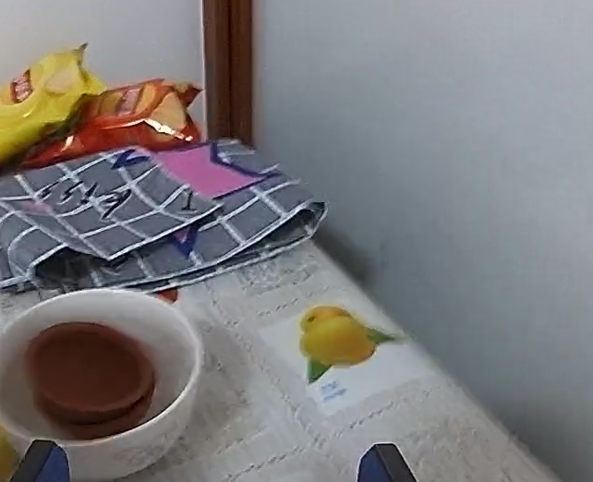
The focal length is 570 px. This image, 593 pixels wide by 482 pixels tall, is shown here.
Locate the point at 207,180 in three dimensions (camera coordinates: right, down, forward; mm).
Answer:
(-78, -54, 502)

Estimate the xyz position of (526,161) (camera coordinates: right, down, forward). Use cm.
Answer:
(18.4, -6.6, 42.7)

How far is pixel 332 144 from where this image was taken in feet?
2.15

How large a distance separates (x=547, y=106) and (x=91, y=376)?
1.190 ft

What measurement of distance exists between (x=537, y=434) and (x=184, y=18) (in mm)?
656

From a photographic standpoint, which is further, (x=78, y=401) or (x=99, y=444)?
(x=78, y=401)

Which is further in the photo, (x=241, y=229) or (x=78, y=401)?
(x=241, y=229)

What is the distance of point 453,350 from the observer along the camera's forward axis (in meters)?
0.55

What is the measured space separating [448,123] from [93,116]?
362 mm

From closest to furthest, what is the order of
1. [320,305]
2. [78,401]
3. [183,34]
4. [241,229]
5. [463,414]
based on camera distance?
1. [78,401]
2. [463,414]
3. [320,305]
4. [241,229]
5. [183,34]

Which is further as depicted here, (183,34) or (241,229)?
(183,34)

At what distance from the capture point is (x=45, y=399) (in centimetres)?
26.0

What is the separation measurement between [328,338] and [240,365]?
63mm

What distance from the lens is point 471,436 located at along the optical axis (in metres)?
0.33

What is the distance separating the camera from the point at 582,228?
39.1 cm

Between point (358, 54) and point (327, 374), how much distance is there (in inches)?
13.89

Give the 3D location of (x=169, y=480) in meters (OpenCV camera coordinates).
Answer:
(-0.067, 0.130, 0.285)

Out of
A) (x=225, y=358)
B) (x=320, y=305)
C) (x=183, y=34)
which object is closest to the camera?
(x=225, y=358)

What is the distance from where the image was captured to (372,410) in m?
0.33

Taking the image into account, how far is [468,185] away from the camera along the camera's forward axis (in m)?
0.49

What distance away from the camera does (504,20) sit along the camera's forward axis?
0.40 m

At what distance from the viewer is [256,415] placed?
0.33 metres

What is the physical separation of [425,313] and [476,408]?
0.772 feet
